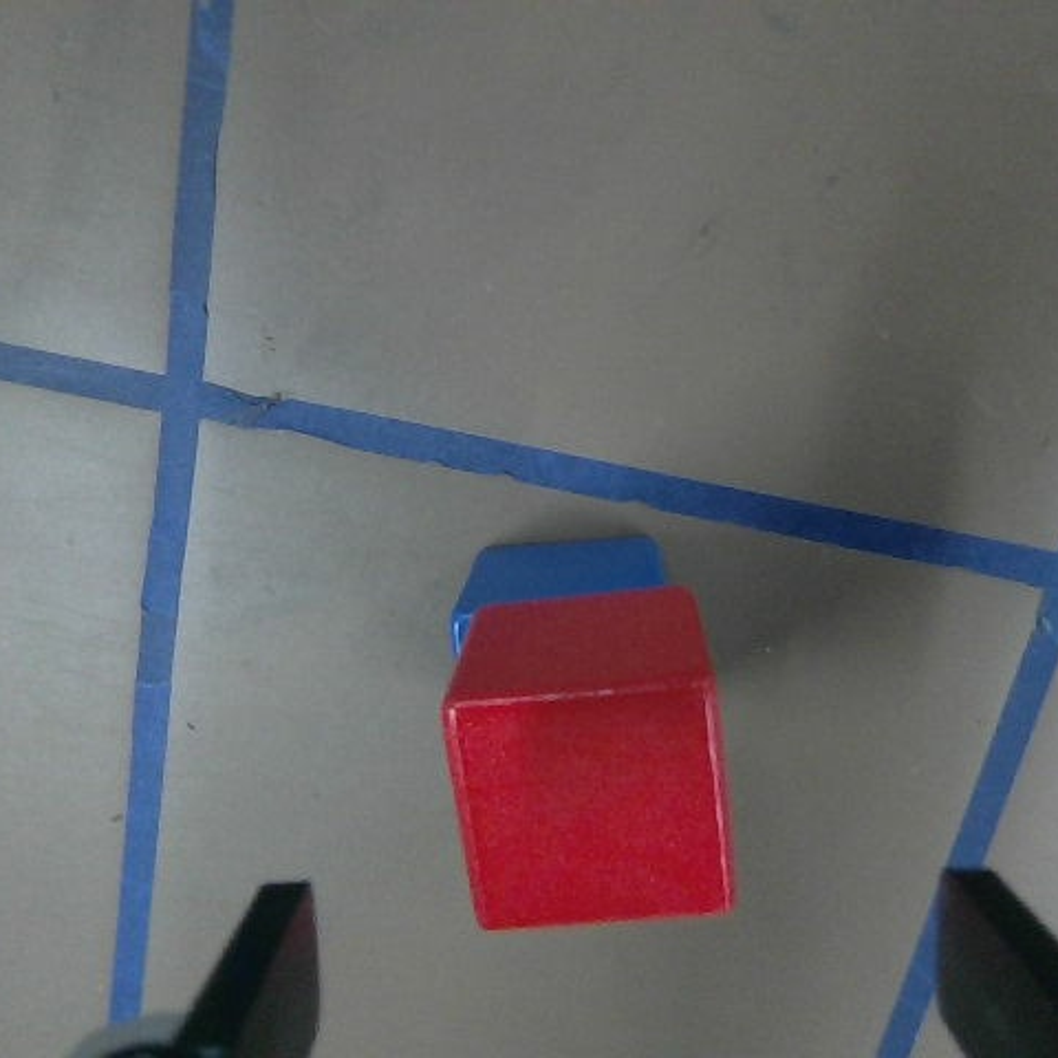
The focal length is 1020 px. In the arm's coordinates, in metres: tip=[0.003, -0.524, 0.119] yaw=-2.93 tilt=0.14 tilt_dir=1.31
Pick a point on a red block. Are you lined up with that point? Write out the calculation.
Red block: at (580, 721)
Where the gripper would land: (621, 827)
Gap right in the picture ≈ -0.007 m
Gap up in the picture ≈ 0.020 m
Picture right, in the arm's axes = (cos(yaw), sin(yaw)) = (cos(-2.93), sin(-2.93)) = (-0.978, -0.210)
Picture up, in the arm's axes = (-sin(yaw), cos(yaw)) = (0.210, -0.978)
Move = gap right * picture right + gap up * picture up = -0.007 * (-0.978, -0.210) + 0.020 * (0.210, -0.978) = (0.011, -0.018) m
Target = tip + move = (0.003, -0.524) + (0.011, -0.018) = (0.014, -0.542) m
Distance to move = sqrt(0.011^2 + (-0.018)^2) = 0.021 m
Lined up (within 0.02 m)? 0.021 >= 0.02, so no
